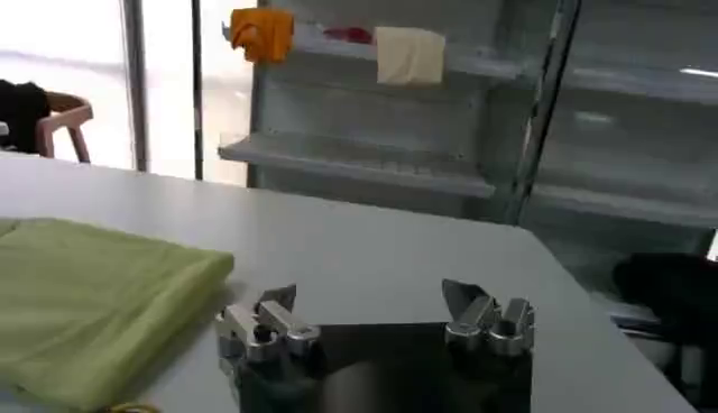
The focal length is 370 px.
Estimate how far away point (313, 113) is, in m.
1.513
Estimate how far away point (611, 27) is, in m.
1.258
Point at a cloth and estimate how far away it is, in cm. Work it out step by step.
Position in the image: (410, 47)
Edge pixels: (377, 56), (443, 56)
Size in the image = 443 - 377 = 66 px
True size ≈ 19.1 cm
Distance = focal length · true size / size in the image = 370 · 19.1 / 66 = 107.1 cm
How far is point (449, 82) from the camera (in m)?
1.424
